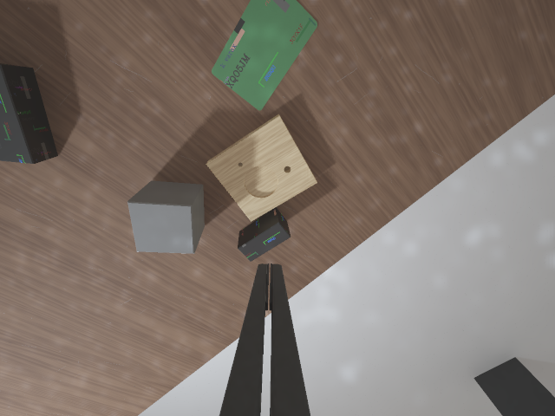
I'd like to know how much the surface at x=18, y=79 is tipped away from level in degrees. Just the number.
90
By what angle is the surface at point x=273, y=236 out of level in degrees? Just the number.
0
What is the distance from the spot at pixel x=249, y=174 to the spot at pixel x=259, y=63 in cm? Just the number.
10
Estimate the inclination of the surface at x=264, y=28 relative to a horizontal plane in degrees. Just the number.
0
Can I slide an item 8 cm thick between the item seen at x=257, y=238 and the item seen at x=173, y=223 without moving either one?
nope
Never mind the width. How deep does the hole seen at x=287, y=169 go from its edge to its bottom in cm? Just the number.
1
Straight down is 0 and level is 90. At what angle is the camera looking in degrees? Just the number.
27
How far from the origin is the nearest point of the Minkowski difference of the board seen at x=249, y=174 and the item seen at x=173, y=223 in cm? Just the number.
2
